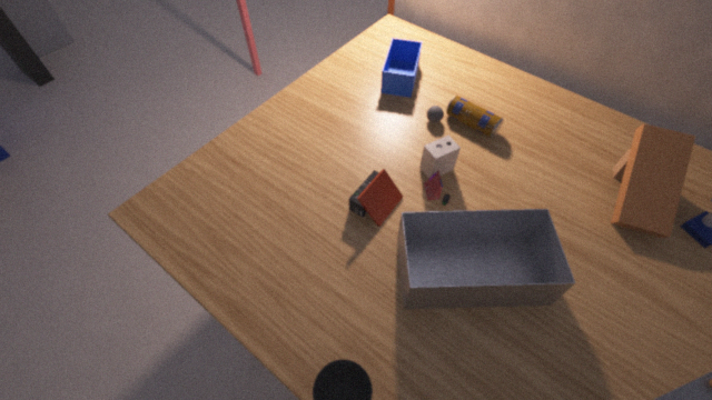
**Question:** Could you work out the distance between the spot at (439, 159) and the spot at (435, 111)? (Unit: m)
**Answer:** Approximately 0.18 meters.

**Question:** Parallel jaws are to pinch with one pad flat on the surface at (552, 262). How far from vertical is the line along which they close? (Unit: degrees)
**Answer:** Approximately 90 degrees.

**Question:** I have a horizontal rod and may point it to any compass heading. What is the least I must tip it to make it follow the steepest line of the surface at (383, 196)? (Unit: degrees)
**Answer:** Approximately 47 degrees.

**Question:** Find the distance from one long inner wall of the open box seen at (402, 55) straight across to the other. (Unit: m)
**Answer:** Approximately 0.08 meters.

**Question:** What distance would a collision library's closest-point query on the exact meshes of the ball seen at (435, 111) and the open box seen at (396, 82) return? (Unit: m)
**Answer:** Approximately 0.08 meters.

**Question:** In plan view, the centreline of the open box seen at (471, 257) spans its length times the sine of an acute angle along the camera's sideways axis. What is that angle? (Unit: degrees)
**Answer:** Approximately 89 degrees.

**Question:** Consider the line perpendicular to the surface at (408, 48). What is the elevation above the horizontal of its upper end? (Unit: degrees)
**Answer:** Approximately 0 degrees.

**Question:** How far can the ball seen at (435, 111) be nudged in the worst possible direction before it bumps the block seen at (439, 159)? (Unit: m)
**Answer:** Approximately 0.10 meters.

